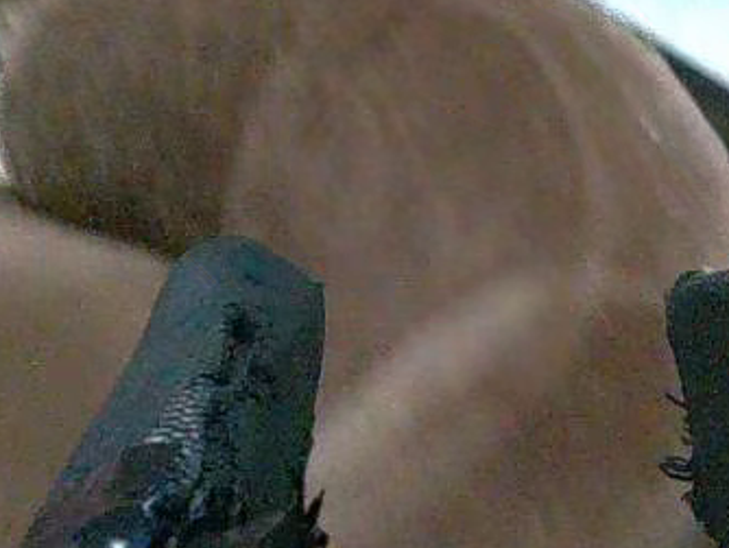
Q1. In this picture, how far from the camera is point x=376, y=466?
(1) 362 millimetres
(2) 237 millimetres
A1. (1) 362 millimetres

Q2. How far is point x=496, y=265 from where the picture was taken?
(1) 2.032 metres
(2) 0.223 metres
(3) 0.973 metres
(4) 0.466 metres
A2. (4) 0.466 metres

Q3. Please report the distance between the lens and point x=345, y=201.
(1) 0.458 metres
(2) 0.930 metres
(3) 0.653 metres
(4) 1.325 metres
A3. (3) 0.653 metres

